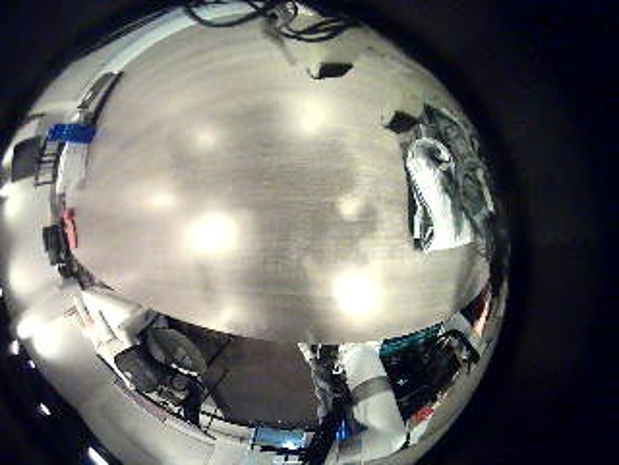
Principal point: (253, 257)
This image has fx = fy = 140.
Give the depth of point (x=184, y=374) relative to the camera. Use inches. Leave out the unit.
39.7
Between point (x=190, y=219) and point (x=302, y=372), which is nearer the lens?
point (x=190, y=219)
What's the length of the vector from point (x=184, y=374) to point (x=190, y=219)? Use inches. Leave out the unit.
57.8
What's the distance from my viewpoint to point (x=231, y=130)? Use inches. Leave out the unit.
6.3
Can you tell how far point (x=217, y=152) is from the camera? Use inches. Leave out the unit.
6.9
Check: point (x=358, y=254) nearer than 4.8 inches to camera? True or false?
false
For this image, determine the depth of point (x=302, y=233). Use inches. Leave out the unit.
7.1
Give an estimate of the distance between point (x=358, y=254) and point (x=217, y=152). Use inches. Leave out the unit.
9.6
